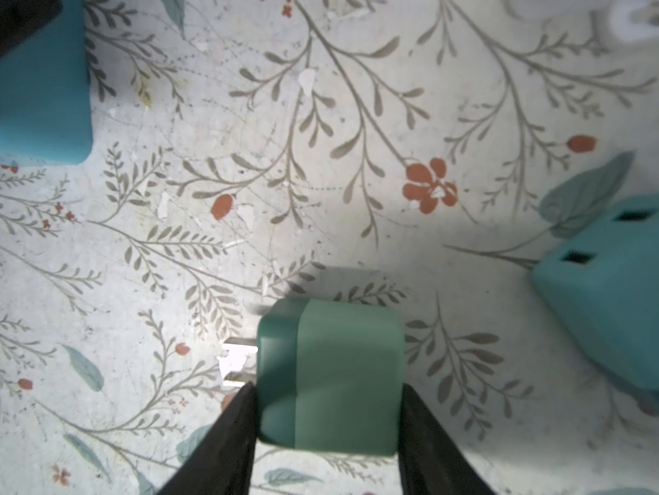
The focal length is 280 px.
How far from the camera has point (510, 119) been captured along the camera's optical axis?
0.306 ft

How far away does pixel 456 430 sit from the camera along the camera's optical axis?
10.7 cm

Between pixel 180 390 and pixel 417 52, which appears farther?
pixel 180 390

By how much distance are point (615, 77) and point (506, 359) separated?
94 mm

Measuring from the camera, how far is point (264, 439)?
0.287 ft

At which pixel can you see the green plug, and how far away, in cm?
(330, 342), 8.3 cm

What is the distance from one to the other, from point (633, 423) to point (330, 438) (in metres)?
0.106

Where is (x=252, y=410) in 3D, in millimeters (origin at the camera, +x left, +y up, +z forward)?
(24, -47, 87)

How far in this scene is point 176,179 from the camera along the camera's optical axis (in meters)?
0.112

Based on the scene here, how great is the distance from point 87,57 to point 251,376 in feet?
0.462

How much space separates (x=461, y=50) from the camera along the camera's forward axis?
93 millimetres

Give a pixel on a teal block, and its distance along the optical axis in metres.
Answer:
[648,299], 0.070 metres

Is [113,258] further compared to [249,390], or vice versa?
[113,258]

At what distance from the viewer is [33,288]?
0.418ft

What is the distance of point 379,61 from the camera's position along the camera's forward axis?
9.7 cm

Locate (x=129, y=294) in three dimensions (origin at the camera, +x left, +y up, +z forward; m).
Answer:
(0.087, -0.019, 0.121)

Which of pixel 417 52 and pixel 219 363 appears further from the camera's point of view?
pixel 219 363

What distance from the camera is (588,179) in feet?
0.302

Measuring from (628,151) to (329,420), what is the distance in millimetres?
124
